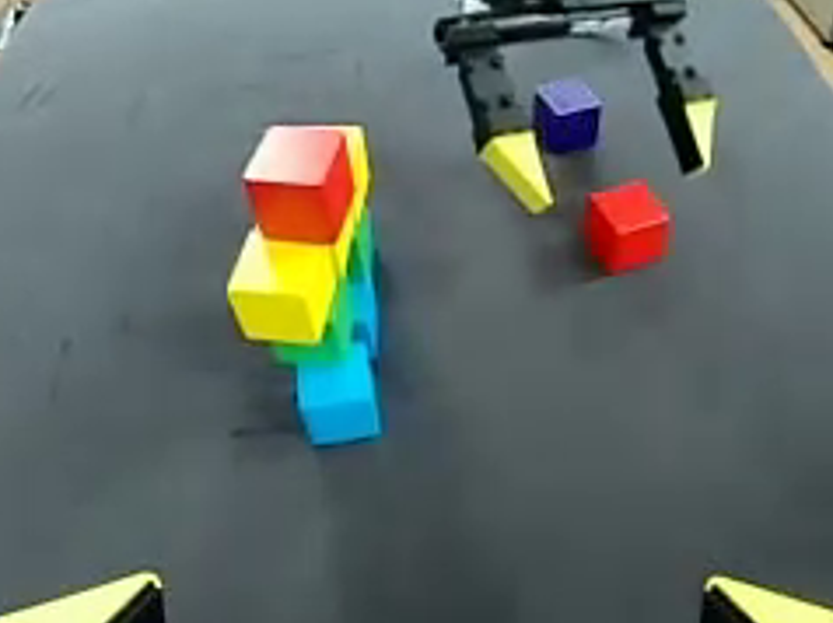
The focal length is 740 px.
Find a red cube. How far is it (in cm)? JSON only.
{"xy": [299, 180], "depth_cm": 24.5}
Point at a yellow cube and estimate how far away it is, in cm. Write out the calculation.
Position in the image: (281, 285)
Endpoints: (269, 340), (293, 241)
Span in pixels = sqrt((293 - 269)^2 + (340 - 241)^2) = 102 px
Real span: about 3.7 cm
Depth = focal length * real span / span in pixels = 740 * 3.7 / 102 = 26.8 cm
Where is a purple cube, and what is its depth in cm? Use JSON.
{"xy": [572, 110], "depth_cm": 40.1}
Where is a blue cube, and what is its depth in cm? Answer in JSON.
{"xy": [337, 393], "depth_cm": 29.6}
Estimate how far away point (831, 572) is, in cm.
26.1
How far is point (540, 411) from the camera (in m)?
0.32
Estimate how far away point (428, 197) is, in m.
0.41
